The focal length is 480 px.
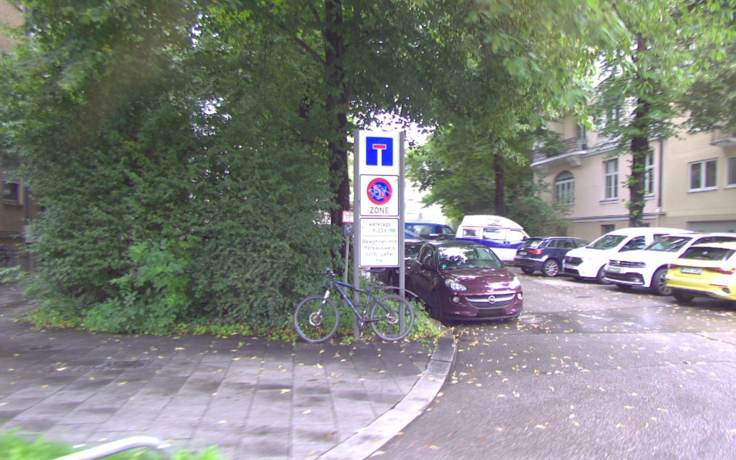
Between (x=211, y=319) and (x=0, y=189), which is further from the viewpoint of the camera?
(x=0, y=189)

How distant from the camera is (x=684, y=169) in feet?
75.3

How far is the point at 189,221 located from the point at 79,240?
6.24 ft

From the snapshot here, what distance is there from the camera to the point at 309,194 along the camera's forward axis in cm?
794

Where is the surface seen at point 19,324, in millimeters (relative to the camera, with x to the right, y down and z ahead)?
(-5436, 1423, 7797)

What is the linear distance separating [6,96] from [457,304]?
7893 mm

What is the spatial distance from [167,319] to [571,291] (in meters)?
10.0

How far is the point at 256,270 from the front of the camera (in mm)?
7142

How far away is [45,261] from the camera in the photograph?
7777 mm

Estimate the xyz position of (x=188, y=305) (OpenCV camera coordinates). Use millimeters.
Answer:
(-2803, 1156, 7686)

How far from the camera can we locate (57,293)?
8555 mm

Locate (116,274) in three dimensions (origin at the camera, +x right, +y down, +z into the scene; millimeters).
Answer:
(-4009, 694, 7926)

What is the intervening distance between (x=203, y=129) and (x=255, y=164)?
1310mm

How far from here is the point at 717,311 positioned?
9.32 m

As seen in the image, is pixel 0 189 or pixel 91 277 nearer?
pixel 91 277

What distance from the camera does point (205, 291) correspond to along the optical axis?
7445 mm

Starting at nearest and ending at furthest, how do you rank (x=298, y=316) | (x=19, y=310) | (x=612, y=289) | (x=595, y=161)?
(x=298, y=316) → (x=19, y=310) → (x=612, y=289) → (x=595, y=161)

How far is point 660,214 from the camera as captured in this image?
79.5 feet

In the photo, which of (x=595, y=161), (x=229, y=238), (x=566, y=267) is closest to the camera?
(x=229, y=238)

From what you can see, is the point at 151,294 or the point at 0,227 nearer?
the point at 151,294

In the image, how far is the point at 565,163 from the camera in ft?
104

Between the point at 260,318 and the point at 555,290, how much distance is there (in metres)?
8.71

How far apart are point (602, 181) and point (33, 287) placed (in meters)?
29.0
